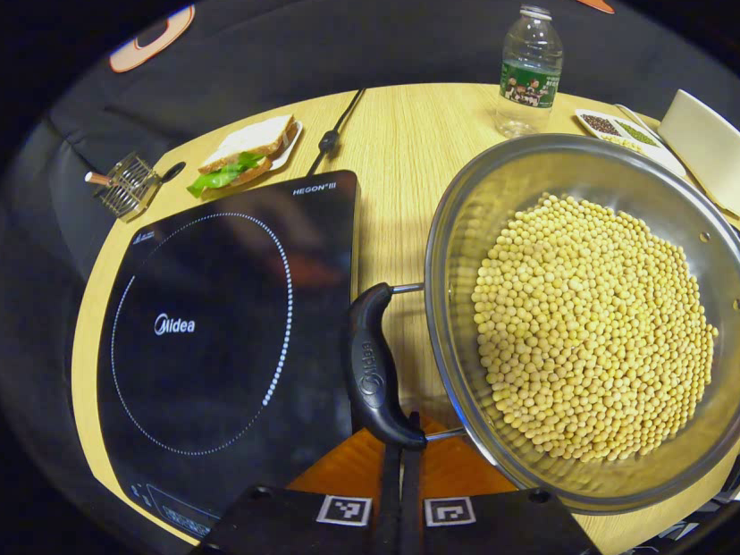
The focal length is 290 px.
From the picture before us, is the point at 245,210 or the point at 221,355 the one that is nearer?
the point at 221,355

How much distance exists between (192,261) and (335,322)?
0.13m

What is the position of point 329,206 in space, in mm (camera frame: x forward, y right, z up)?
(185, -28, 54)

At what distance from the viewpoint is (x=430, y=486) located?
0.216ft

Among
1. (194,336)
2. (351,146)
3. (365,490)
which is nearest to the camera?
(365,490)

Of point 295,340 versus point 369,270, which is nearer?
point 295,340

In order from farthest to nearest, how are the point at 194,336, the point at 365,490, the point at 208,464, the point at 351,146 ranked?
the point at 351,146
the point at 194,336
the point at 208,464
the point at 365,490

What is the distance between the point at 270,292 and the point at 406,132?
0.819 feet

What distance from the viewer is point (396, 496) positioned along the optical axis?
62 mm

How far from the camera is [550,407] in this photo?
117 mm

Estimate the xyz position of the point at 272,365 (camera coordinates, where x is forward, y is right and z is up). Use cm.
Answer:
(13.4, -5.1, -4.9)

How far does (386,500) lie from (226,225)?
0.21 m

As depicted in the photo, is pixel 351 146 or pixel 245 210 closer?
pixel 245 210

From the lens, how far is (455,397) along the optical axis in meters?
0.09

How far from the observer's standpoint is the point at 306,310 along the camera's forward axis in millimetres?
147

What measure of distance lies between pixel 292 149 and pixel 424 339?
11.50 inches

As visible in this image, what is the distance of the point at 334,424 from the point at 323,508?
0.205 feet

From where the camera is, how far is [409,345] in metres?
0.17

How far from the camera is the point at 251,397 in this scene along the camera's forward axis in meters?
0.13

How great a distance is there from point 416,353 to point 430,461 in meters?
0.09

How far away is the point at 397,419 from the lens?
9.3cm

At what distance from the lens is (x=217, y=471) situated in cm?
10.3

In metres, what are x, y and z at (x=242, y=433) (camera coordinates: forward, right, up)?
(0.116, -0.068, -0.087)
